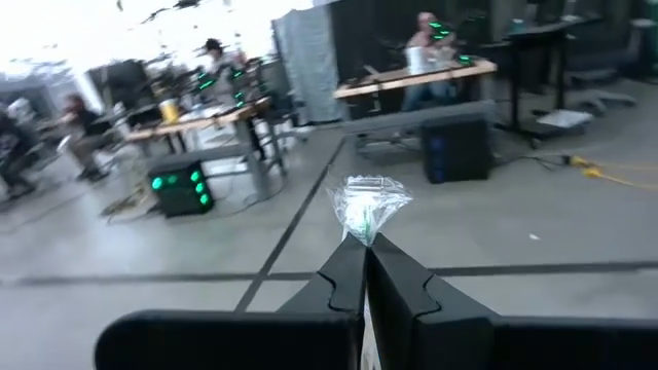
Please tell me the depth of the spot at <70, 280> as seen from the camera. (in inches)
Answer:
97.0 in
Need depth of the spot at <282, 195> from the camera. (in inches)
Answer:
123.0 in
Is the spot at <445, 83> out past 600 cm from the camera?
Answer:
No
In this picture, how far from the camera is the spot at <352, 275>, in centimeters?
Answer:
7.3 cm
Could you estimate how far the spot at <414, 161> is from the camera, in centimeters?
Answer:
322.8 cm
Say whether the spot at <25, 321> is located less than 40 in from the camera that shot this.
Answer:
No
